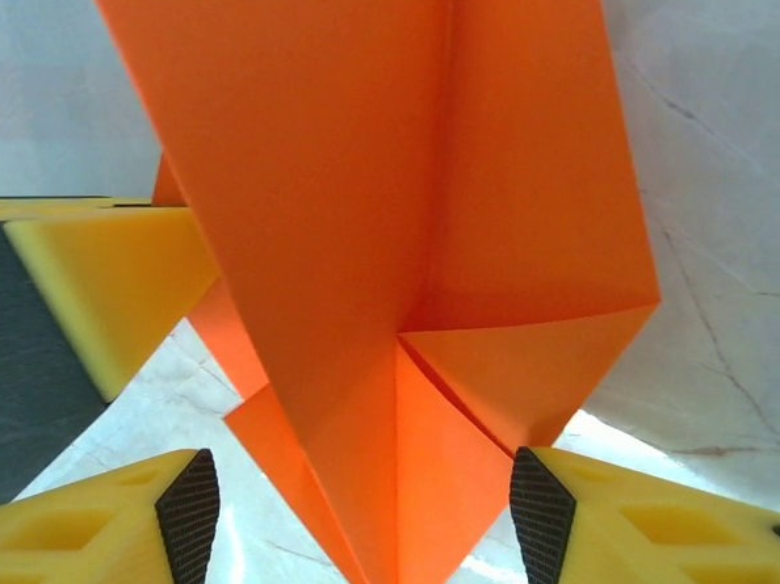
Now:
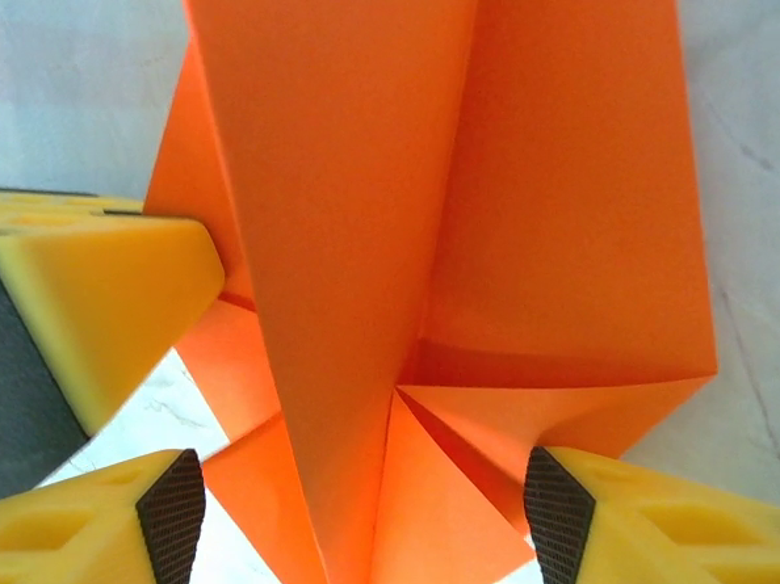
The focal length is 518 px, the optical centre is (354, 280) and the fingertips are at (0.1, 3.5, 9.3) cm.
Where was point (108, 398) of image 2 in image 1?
[123, 367]
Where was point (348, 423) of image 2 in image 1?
[343, 380]
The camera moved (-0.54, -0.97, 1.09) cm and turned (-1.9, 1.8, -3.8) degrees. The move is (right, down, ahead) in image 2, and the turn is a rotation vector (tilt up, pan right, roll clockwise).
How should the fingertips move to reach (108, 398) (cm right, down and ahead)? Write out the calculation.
In image 1: (123, 367)
Lens distortion: small
Without the rotation = (123, 367) rotated by (1.9, -1.8, 3.8) degrees = (100, 334)
Parallax in y = 334 − 398 = -64 px
Pixels from centre = 334 − 280 = 54 px
Depth = (focal length × move down − pixels from centre × move ahead) / parallax = (518 × (-0.97) − 54 × 1.09) / (-64) = (-502.46 − 58.86) / (-64) = -561.32 / (-64) = 8.8 cm
Right of the camera = (x − centre x) × depth / focal length = (108 − 354) × 8.8 / 518 = -4.2 cm
Down from the camera = (y − centre y) × depth / focal length = (398 − 280) × 8.8 / 518 = 2.0 cm
From the fingertips = (right, down, depth) − fingertips = (-4.2, 2.0, 8.8) − (0.1, 3.5, 9.3) = (-4.3, -1.5, -0.5) cm
Would closing now pinch that exact spot? maybe
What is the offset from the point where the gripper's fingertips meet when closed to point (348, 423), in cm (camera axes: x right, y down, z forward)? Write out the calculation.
In image 1: (343, 380)
Lens distortion: small
Without the rotation = (343, 380) rotated by (1.9, -1.8, 3.8) degrees = (321, 361)
Parallax in y = 361 − 423 = -62 px
Pixels from centre = 361 − 280 = 81 px
Depth = (focal length × move down − pixels from centre × move ahead) / parallax = (518 × (-0.97) − 81 × 1.09) / (-62) = (-502.46 − 88.29) / (-62) = -590.75 / (-62) = 9.5 cm
Right of the camera = (x − centre x) × depth / focal length = (348 − 354) × 9.5 / 518 = -0.1 cm
Down from the camera = (y − centre y) × depth / focal length = (423 − 280) × 9.5 / 518 = 2.6 cm
From the fingertips = (right, down, depth) − fingertips = (-0.1, 2.6, 9.5) − (0.1, 3.5, 9.3) = (-0.2, -0.9, 0.2) cm
Would closing now pinch that exact spot? maybe
